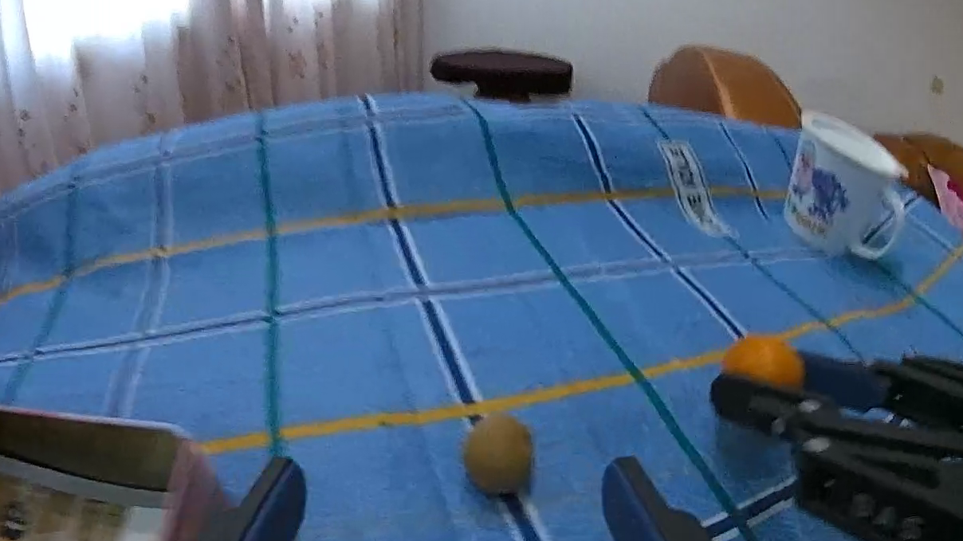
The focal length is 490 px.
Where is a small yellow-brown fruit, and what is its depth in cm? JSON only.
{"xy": [498, 445], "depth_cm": 15.7}
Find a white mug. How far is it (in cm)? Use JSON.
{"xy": [844, 175], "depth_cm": 26.4}
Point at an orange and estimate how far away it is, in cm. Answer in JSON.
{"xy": [764, 358], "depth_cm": 15.7}
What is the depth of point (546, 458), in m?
0.174
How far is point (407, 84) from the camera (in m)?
2.085
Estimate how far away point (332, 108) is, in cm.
31.7
